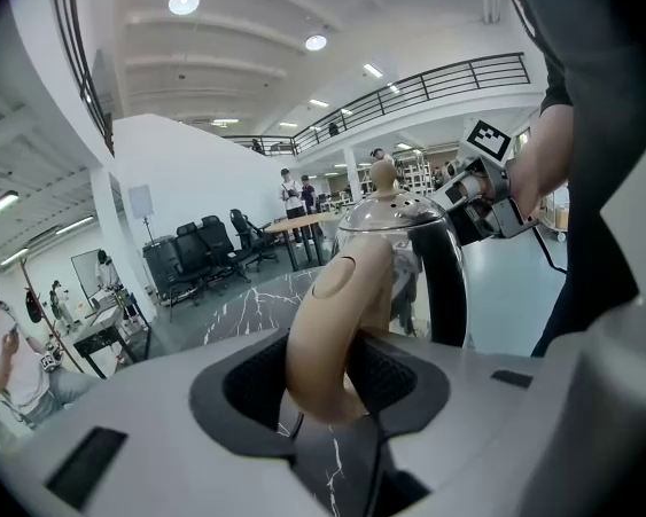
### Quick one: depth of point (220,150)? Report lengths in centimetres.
309.3

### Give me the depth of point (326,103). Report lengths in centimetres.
584.2

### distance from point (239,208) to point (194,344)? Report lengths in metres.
3.736

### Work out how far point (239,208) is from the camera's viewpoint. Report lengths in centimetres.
355.9

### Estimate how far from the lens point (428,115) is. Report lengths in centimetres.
282.4

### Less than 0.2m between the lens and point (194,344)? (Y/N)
N

